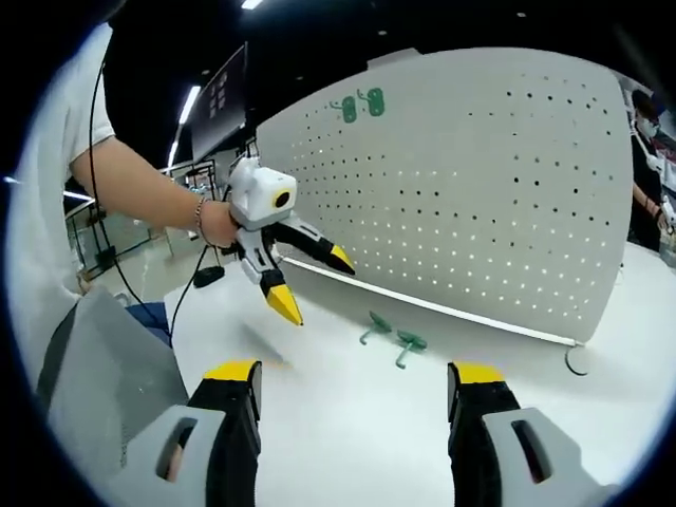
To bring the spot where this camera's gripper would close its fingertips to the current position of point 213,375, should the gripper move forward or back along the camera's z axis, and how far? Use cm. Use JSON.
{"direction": "back", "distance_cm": 5.0}

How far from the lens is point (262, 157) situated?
0.497 m

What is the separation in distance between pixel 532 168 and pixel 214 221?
397mm

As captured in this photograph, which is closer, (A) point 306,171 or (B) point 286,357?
(B) point 286,357

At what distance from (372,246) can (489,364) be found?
257 millimetres

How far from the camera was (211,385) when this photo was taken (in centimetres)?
7.1

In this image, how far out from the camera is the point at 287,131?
1.311 ft

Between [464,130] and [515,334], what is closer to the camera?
[464,130]

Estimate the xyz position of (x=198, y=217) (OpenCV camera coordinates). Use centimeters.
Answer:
(-21.4, -6.0, 25.7)

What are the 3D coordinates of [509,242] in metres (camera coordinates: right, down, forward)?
(0.192, -0.021, 0.221)

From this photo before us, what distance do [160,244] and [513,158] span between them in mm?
6270

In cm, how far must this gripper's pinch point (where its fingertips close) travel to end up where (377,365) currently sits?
14.3

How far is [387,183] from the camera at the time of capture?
30.6 cm

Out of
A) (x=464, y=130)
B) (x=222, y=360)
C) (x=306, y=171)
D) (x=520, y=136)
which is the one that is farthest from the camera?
(x=306, y=171)

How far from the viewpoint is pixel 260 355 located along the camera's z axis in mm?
277

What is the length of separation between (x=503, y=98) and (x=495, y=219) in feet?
0.484

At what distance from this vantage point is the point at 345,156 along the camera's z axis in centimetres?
33.5

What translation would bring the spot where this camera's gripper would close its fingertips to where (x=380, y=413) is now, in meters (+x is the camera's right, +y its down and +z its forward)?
(0.019, 0.101, 0.058)

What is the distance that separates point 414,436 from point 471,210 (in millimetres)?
258

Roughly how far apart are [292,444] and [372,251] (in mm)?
308

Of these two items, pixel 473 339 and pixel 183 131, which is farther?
pixel 183 131

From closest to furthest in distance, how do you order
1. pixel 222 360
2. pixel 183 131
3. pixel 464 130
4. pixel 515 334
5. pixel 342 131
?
pixel 464 130
pixel 515 334
pixel 222 360
pixel 342 131
pixel 183 131

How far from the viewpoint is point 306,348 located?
28.8 cm

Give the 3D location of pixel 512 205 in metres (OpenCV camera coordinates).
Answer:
(0.186, -0.062, 0.202)

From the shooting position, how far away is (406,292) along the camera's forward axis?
36.1 cm

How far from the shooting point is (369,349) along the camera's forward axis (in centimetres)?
27.6

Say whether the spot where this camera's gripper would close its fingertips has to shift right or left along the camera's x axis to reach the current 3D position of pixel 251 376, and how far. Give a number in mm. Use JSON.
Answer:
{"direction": "left", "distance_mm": 56}
